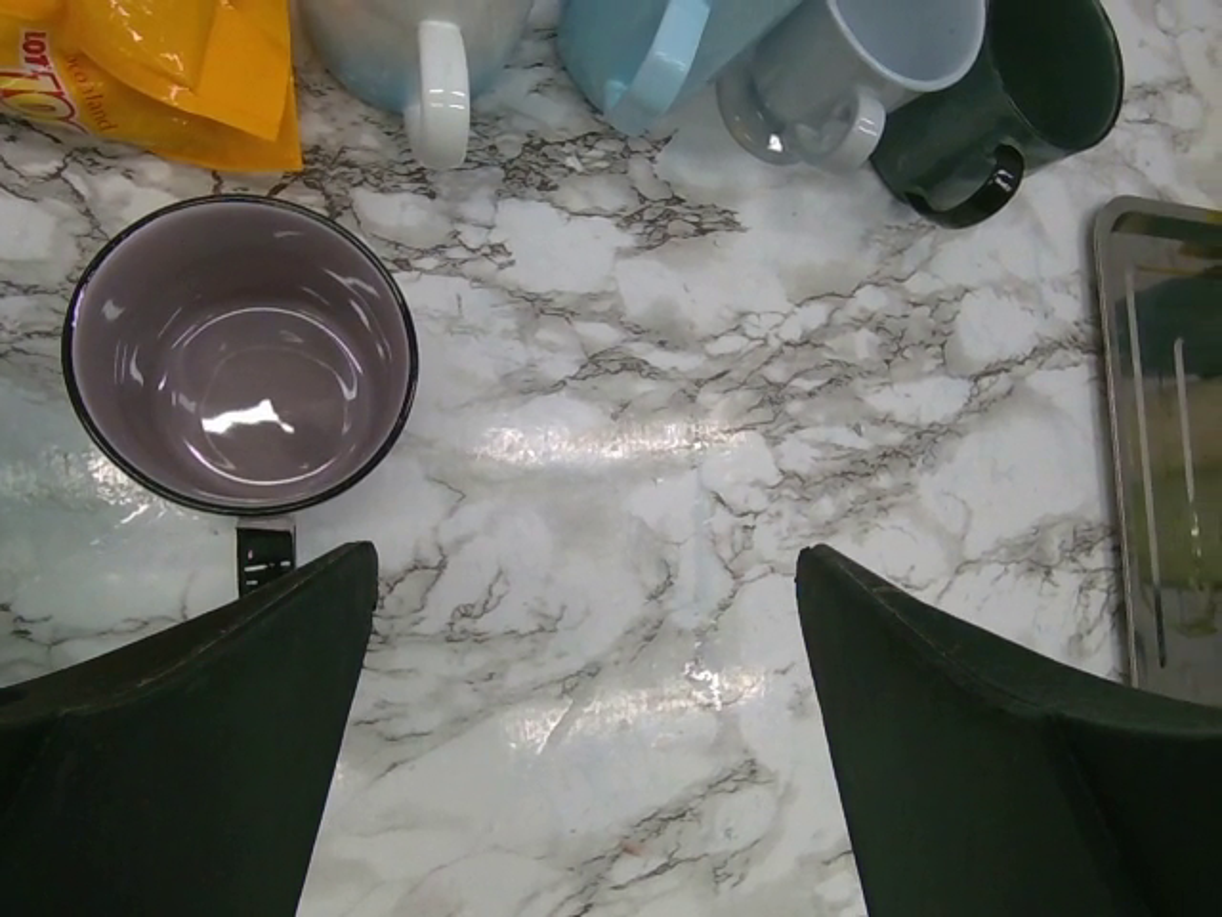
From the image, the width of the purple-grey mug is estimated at 8.8 centimetres.
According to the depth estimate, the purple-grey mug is 27.8 centimetres from the camera.
